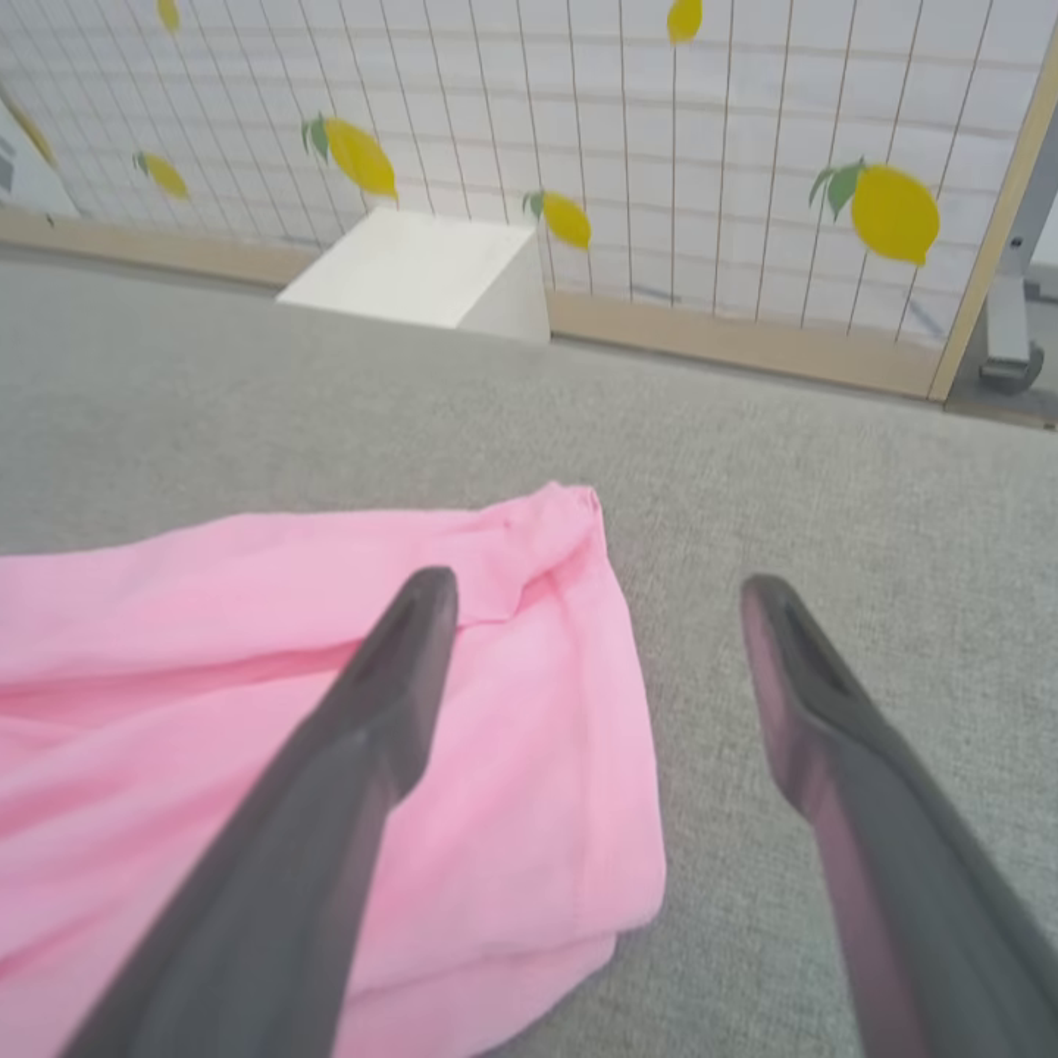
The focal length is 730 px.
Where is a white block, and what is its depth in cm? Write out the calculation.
Location: (426, 269)
Edge pixels: (323, 253), (543, 286)
Size in pixels = √((543 − 323)² + (286 − 253)²) = 222 px
Physical size ≈ 25.0 cm
Distance from the camera = focal length × physical size ÷ size in pixels = 730 × 25.0 ÷ 222 = 82.2 cm
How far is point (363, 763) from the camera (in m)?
0.074
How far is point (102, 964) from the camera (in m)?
0.144
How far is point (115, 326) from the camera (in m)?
0.358
